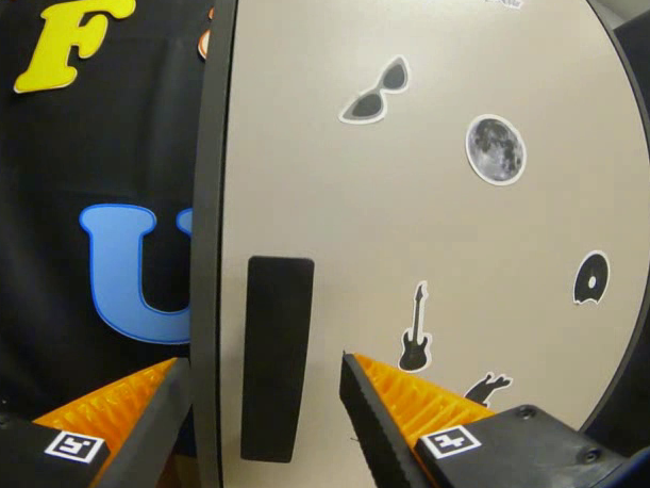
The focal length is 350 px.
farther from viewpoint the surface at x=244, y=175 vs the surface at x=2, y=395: The surface at x=2, y=395.
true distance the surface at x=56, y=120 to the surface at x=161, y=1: 15.5 in.
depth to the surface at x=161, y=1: 20.3 in.
